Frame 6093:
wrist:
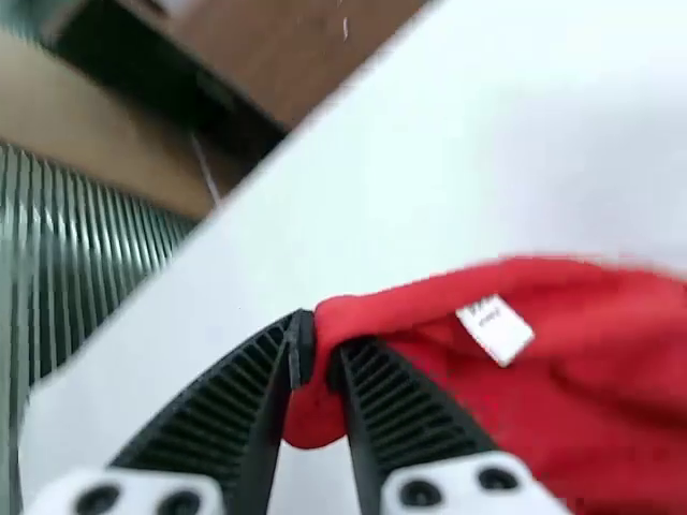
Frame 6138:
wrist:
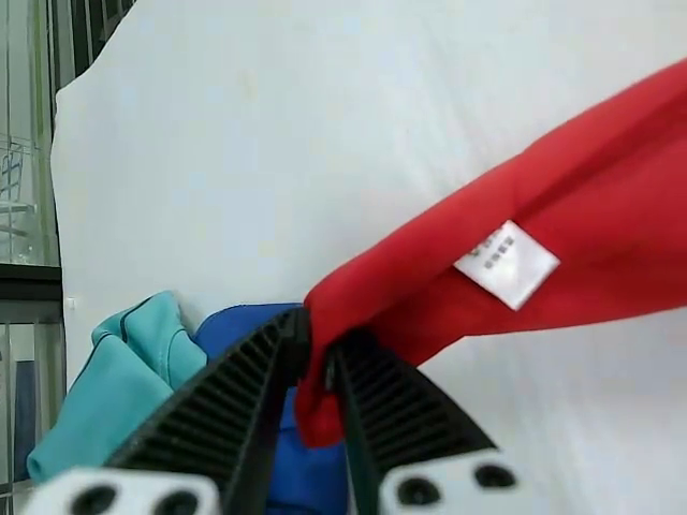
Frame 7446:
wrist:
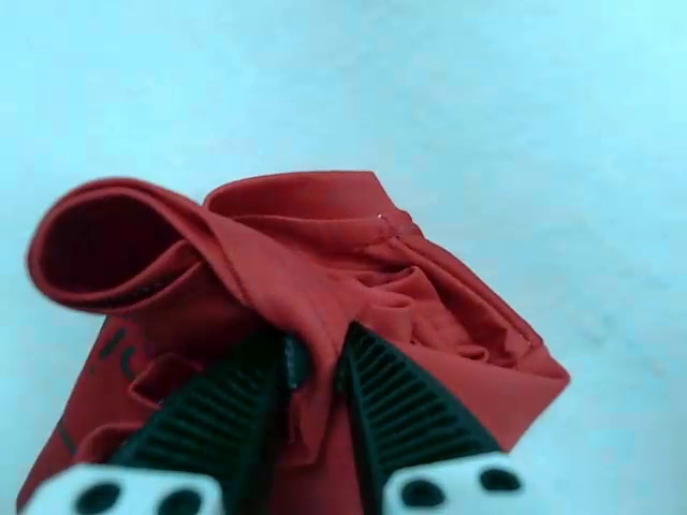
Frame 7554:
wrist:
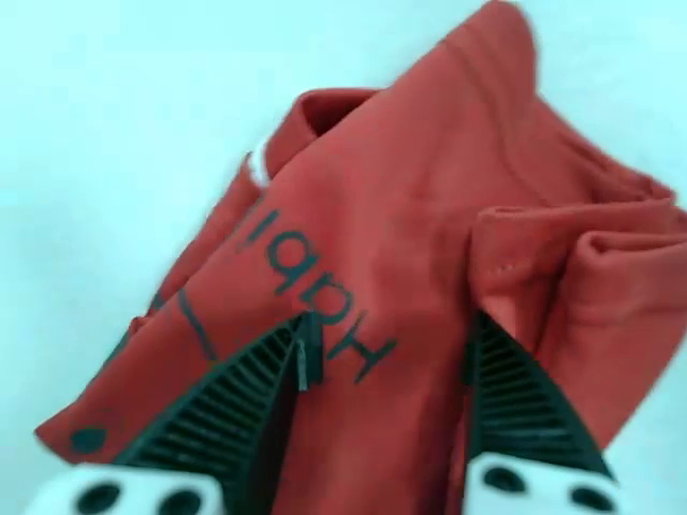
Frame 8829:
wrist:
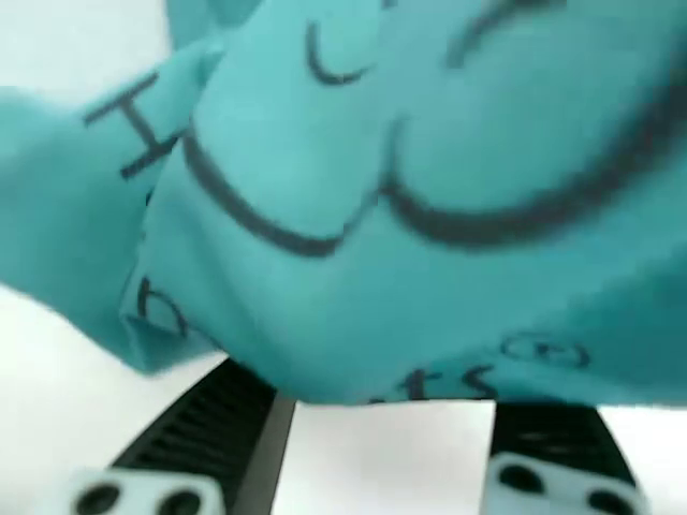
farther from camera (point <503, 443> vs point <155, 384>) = point <155, 384>
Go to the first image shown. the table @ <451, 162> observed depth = 36.4 cm
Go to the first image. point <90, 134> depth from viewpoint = 145.5 cm
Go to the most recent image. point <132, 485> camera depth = 7.3 cm
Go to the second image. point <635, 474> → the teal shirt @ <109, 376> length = 23.4 cm
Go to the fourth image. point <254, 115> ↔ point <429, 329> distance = 8.9 cm
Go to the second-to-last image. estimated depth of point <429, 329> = 12.7 cm
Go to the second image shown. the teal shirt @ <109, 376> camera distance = 25.0 cm
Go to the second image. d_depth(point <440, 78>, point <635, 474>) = 6.2 cm
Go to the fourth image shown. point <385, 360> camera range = 12.9 cm
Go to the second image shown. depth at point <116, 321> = 28.4 cm
